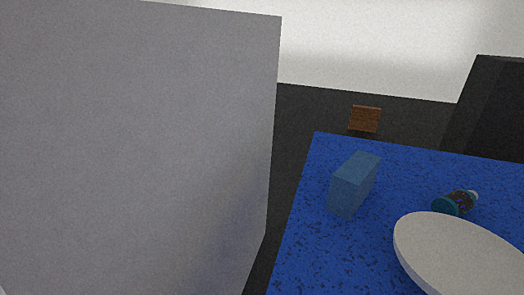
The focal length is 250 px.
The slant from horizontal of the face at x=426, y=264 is 0 degrees.
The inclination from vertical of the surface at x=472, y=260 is 65 degrees.
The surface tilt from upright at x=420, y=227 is 45 degrees.
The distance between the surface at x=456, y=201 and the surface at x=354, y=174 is 10.2 in.
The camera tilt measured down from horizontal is 27 degrees.
